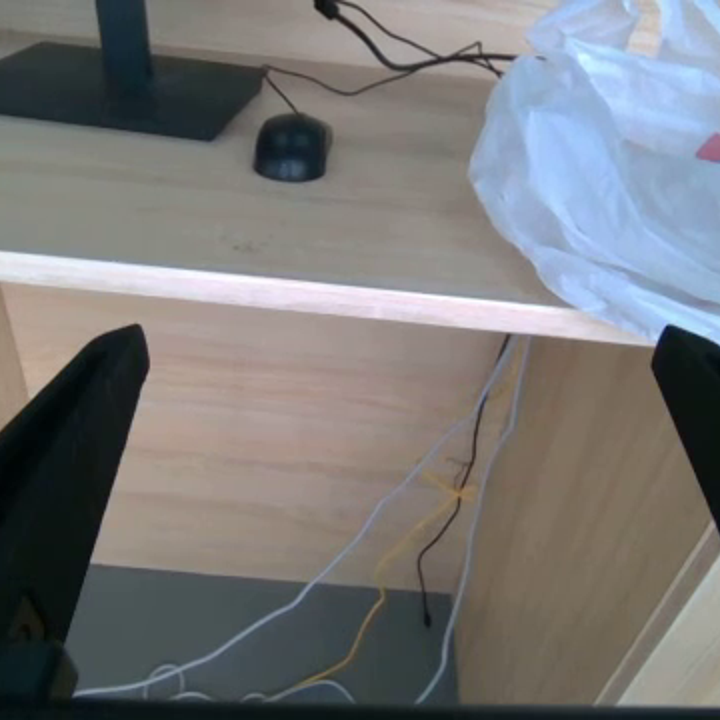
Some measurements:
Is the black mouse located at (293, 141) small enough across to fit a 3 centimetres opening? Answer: no
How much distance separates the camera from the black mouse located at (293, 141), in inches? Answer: 16.6 inches
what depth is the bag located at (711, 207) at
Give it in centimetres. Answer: 25.1 centimetres
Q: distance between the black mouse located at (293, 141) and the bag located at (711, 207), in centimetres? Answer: 26.1 centimetres
